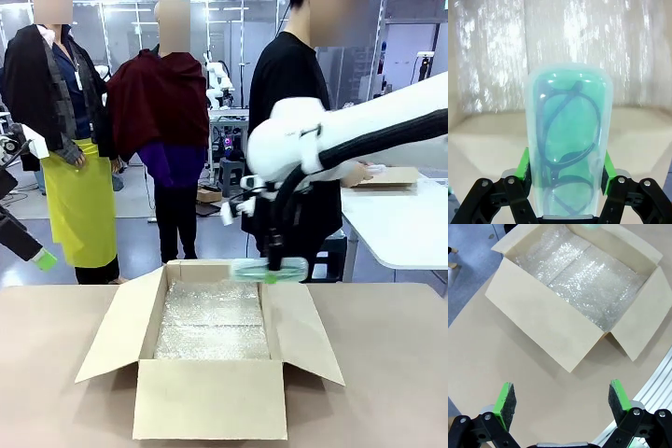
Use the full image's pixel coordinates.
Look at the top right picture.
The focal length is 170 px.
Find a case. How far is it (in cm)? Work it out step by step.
Pixel: (568, 140)
Edges: (528, 139), (607, 140)
Apparent size = √((607 − 528)² + (140 − 139)²) = 79 px
Physical size ≈ 6.0 cm
Distance from the camera = focal length × physical size / apparent size = 170 × 6.0 / 79 = 12.9 cm
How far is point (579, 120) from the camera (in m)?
0.120
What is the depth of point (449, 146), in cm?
34.0
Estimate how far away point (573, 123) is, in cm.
12.1
